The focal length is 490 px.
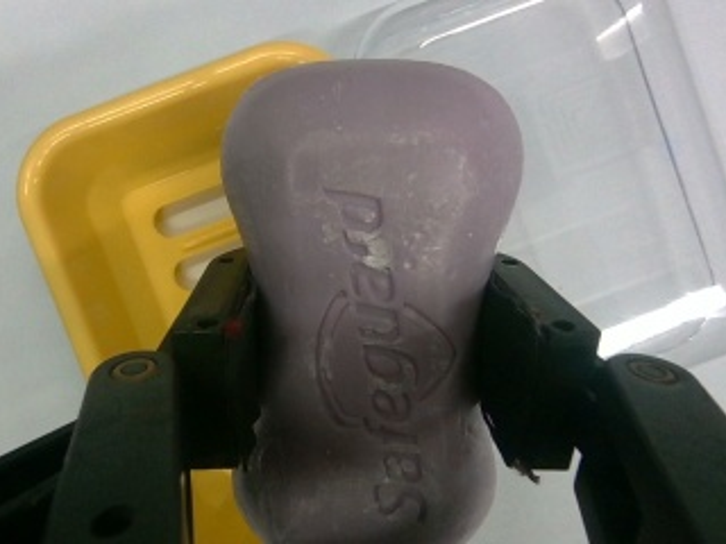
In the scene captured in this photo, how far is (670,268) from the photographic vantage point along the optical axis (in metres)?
0.172

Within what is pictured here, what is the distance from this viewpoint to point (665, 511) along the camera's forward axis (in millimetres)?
52

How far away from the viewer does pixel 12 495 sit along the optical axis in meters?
0.058

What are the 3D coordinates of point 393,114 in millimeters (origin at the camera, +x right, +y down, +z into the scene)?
(4, -21, 66)

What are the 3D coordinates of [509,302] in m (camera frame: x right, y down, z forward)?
(0.022, 0.005, 0.077)

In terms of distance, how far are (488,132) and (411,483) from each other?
51 millimetres

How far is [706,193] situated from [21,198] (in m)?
0.206

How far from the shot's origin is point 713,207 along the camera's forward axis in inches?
6.80

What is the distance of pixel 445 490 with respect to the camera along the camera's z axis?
0.246 feet

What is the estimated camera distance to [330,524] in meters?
0.073

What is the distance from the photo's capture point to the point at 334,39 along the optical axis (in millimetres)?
156

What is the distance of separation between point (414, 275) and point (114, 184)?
109mm

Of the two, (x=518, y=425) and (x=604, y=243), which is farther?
(x=604, y=243)

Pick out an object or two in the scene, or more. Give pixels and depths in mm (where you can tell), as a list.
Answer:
- clear lid (631,171)
- purple soap bar (370,282): 67 mm
- yellow soap dish (87,214): 132 mm

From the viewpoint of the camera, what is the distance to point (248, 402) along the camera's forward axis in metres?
0.074

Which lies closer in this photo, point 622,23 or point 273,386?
point 273,386

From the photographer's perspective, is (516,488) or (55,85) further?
(516,488)

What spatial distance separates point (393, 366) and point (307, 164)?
0.099ft
